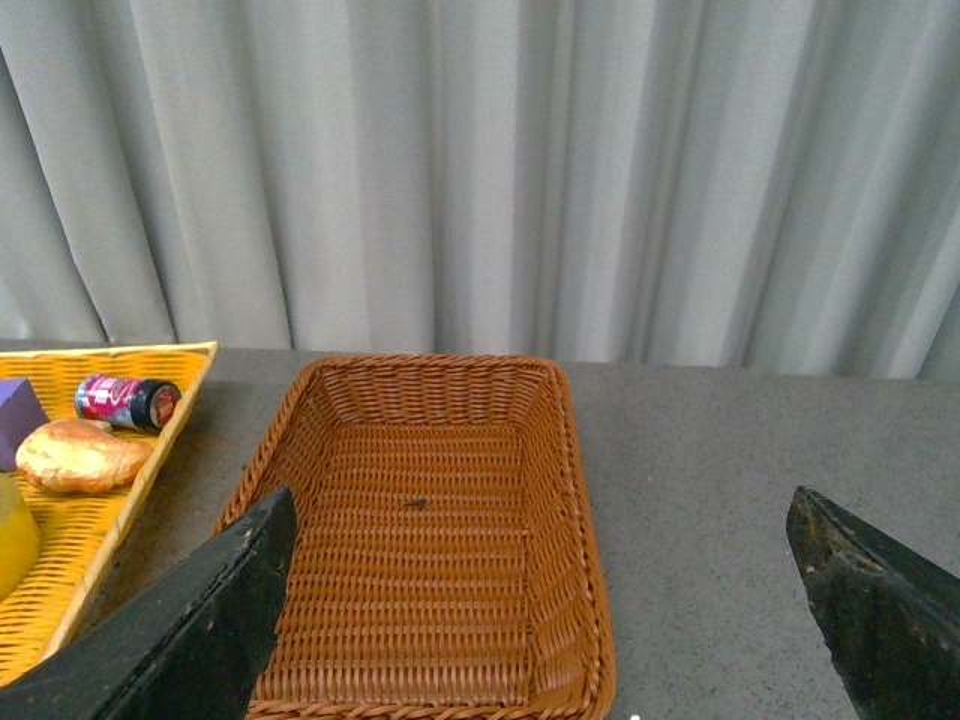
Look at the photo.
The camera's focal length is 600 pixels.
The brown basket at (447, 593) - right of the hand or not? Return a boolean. false
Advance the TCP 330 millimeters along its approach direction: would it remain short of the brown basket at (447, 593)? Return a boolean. false
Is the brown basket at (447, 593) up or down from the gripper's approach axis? down
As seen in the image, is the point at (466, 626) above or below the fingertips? below
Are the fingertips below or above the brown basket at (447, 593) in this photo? above
